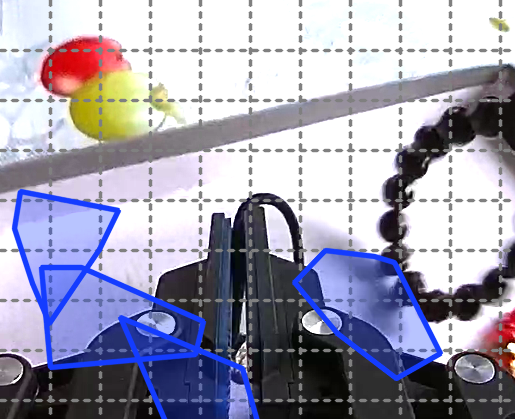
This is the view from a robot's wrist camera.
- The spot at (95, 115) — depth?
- It's roughly 24.0 cm from the lens.
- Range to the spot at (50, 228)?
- I'd say 19.7 cm.
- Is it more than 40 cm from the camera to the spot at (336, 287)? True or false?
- False.
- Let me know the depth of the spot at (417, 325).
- The spot at (417, 325) sits about 19.4 cm away.
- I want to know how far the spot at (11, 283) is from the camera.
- That's 18.2 cm.
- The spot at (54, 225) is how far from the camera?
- 19.8 cm or so.
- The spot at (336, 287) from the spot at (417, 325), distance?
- They're about 3.8 cm apart.
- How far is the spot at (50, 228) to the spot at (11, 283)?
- ~3.0 cm
